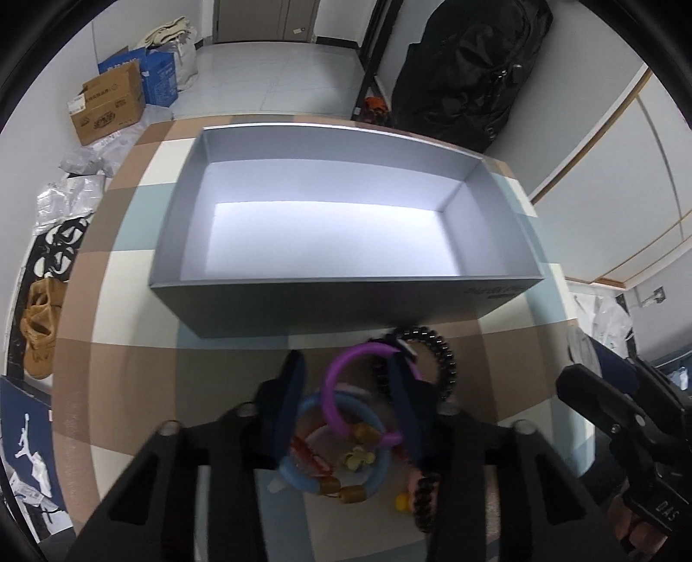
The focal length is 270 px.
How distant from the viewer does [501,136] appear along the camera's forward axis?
38.6 centimetres

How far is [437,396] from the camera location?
8.6 centimetres

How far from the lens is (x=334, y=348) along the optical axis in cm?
14.2

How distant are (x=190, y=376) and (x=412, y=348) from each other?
0.124 m

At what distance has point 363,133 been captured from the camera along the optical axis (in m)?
0.131

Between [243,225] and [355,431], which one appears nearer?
[355,431]

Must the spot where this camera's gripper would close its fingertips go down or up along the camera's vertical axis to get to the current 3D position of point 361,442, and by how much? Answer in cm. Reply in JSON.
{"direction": "down", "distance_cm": 3.3}

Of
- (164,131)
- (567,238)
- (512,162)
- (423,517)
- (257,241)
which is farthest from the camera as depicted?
(567,238)

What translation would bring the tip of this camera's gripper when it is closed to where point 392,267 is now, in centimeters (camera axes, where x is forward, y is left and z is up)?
(3.7, -3.0, 5.2)

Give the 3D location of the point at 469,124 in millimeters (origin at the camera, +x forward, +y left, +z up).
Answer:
(349, -210, 290)

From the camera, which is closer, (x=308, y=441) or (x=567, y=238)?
(x=308, y=441)

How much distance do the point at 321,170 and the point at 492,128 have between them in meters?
0.389

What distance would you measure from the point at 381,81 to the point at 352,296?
140.5 centimetres

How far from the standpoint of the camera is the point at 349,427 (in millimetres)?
110

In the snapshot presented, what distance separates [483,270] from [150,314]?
21.0cm

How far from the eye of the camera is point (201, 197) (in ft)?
0.409

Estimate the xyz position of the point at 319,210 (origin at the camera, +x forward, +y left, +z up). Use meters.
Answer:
(0.174, 0.018, 0.057)

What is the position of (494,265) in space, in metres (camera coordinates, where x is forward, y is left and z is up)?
(0.153, -0.096, 0.019)

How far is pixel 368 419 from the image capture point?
120 mm

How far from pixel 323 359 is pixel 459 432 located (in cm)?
8.5

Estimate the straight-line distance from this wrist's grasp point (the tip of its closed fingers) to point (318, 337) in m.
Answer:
0.022

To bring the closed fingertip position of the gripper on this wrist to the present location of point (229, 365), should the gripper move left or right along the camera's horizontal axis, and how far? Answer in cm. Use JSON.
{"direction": "left", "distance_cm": 5.9}

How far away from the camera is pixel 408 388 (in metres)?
0.091

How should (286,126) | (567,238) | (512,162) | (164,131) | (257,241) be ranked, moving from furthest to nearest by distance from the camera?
1. (567,238)
2. (512,162)
3. (164,131)
4. (257,241)
5. (286,126)

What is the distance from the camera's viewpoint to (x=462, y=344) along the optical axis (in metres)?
0.159

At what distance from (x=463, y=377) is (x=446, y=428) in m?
0.092
